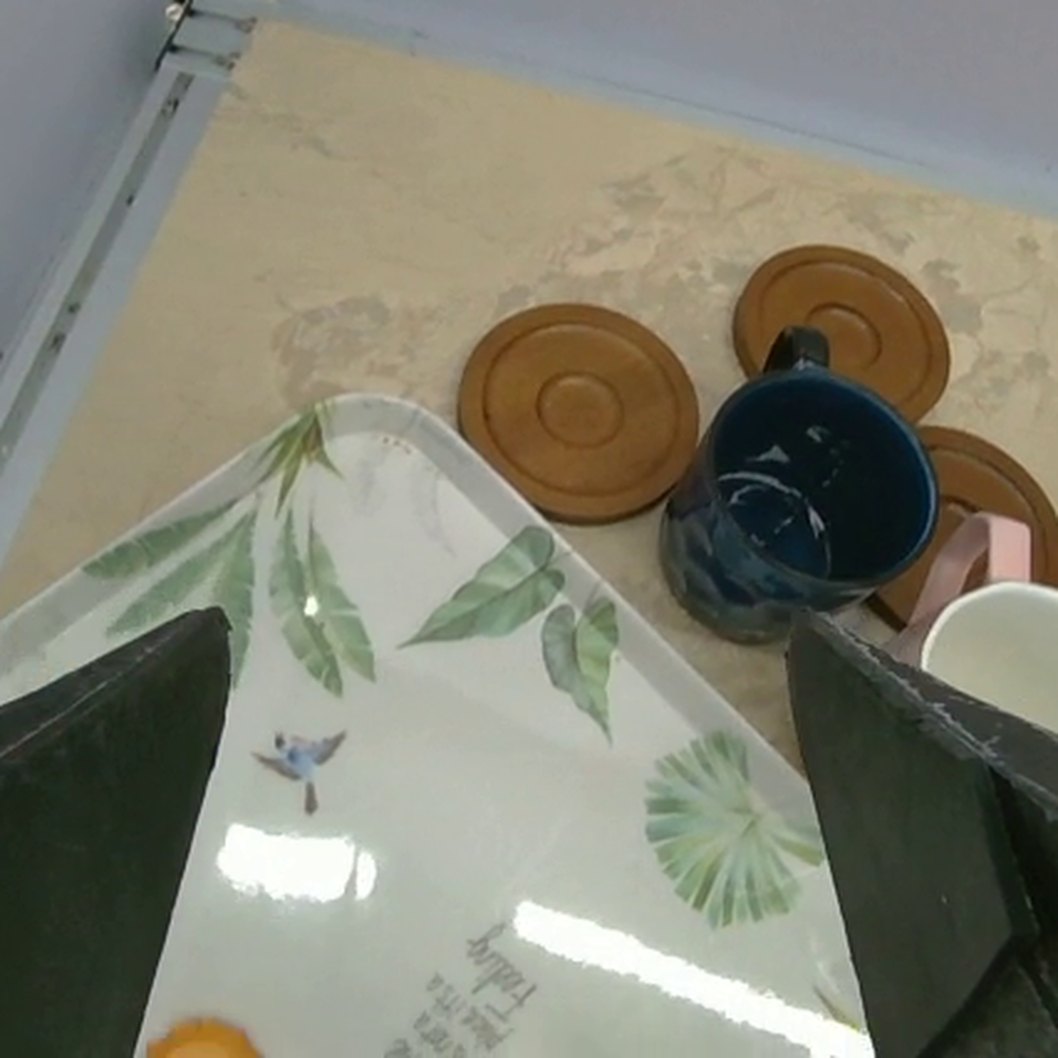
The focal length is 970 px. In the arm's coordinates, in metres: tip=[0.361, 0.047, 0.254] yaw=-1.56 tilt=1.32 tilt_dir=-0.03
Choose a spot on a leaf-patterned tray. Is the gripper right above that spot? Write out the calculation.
Leaf-patterned tray: pixel (496, 833)
Spot straight below the gripper: (435, 828)
Offset right in the picture: about 0.023 m
Offset up in the picture: about -0.001 m
Picture right, in the arm's axes = (cos(yaw), sin(yaw)) = (cos(-1.56), sin(-1.56)) = (0.011, -1.000)
Picture up, in the arm's axes = (-sin(yaw), cos(yaw)) = (1.000, 0.011)
Move = offset right * picture right + offset up * picture up = 0.023 * (0.011, -1.000) + (-0.001) * (1.000, 0.011) = (-0.001, -0.023) m
Target = tip + move = (0.361, 0.047) + (-0.001, -0.023) = (0.360, 0.024) m
Length of the move = sqrt((-0.001)^2 + (-0.023)^2) = 0.023 m
Lined up (within 0.02 m)? 0.023 >= 0.02, so no
